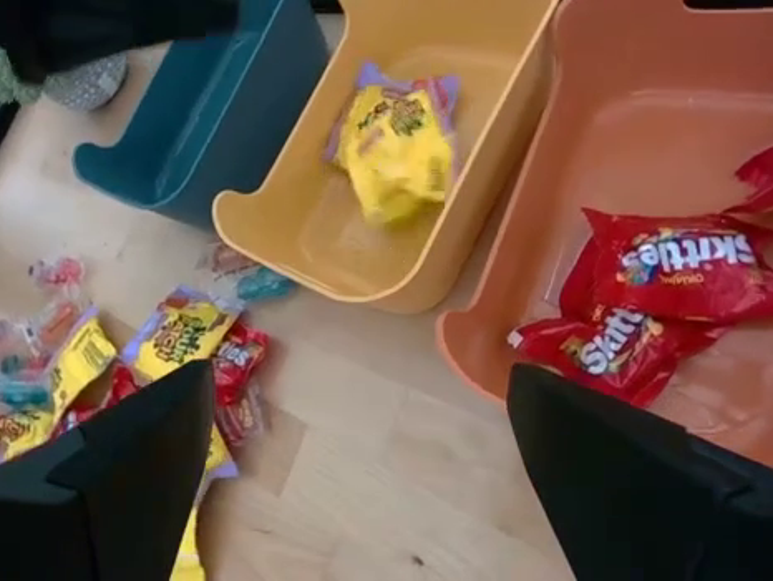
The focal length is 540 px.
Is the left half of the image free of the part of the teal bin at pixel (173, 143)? no
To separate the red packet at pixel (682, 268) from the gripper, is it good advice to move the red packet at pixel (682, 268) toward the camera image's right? yes
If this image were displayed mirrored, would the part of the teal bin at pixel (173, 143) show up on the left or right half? right
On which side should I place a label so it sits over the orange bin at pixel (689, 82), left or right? right
